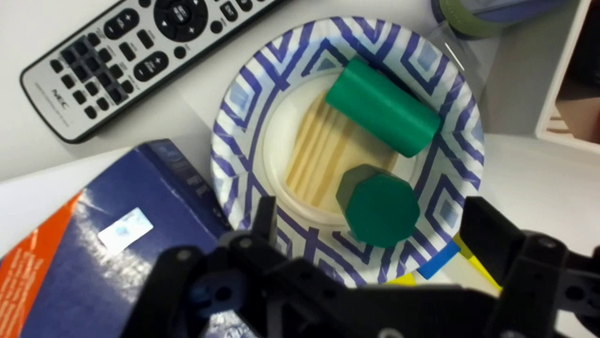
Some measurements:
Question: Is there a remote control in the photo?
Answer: Yes, a remote control is lying on the white surface.

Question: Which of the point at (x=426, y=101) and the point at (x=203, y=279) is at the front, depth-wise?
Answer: point at (x=203, y=279)

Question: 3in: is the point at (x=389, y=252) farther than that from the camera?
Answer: yep

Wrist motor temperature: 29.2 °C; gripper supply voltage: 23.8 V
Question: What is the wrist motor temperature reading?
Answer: 29.2 °C

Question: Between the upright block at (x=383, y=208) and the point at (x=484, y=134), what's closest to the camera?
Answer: upright block at (x=383, y=208)

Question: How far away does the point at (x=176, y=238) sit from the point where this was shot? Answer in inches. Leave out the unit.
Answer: 7.3

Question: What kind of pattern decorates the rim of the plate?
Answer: The rim has a blue and white geometric pattern of angular lines and diamond shapes.

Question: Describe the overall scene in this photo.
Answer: A patterned plate sits on a white surface, holding two green blocks and a striped, light tan item. A remote control and a dark blue and orange box lie nearby. Black gripper parts reach in from the bottom edge.

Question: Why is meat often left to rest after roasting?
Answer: Resting lets the juices settle so that less liquid runs out when the meat is sliced.

